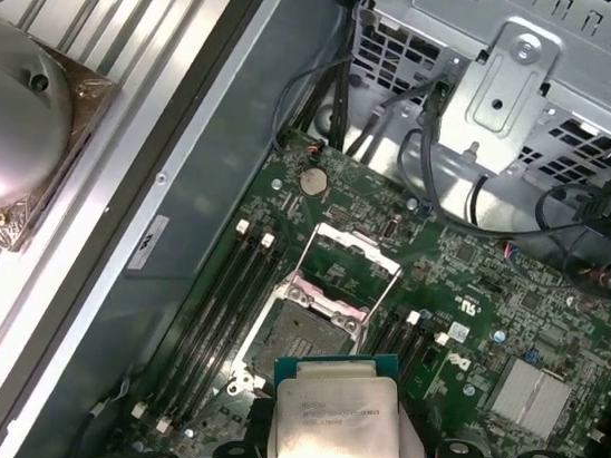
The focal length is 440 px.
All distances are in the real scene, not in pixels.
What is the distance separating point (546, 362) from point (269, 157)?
9.91 inches

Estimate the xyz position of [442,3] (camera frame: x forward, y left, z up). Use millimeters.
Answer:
(257, -79, 130)

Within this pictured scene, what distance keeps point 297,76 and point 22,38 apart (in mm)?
211

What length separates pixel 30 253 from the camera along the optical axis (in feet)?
1.18

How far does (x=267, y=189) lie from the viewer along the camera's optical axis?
13.08 inches

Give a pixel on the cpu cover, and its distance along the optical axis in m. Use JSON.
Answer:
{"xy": [347, 265], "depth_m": 0.323}

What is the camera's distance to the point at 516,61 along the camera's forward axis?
0.25m

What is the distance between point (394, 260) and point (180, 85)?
0.20 metres

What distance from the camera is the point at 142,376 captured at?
1.042 feet

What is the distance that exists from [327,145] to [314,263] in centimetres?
9.5

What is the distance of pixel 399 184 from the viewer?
1.076ft

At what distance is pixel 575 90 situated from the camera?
250 mm

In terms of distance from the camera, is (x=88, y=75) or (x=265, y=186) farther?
(x=88, y=75)

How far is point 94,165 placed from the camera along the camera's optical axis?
0.36 metres

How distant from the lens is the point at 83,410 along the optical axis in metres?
0.26

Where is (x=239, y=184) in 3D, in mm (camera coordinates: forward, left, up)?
(312, 46, 31)

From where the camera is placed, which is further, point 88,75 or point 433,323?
point 88,75

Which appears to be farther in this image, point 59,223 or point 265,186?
point 59,223
